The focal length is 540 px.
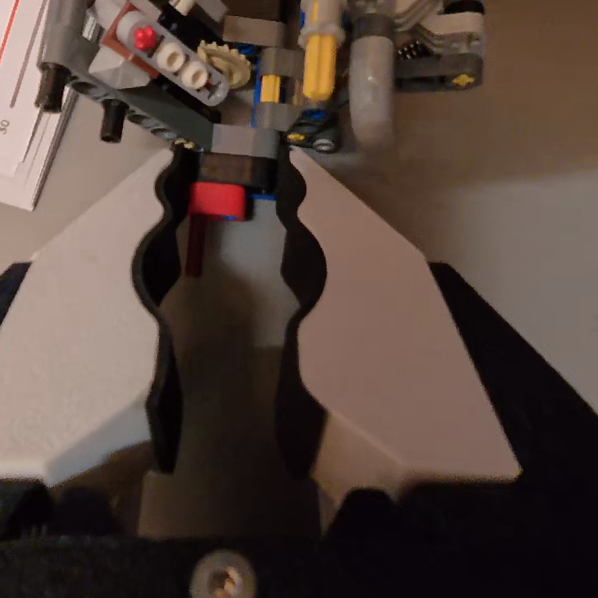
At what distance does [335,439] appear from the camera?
73mm

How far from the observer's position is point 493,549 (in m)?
0.07

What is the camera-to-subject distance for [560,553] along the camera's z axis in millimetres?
65

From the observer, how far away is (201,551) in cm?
5.6

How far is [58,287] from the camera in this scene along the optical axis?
0.09 m

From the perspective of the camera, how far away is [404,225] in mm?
156

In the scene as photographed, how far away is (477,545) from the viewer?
6.5 centimetres
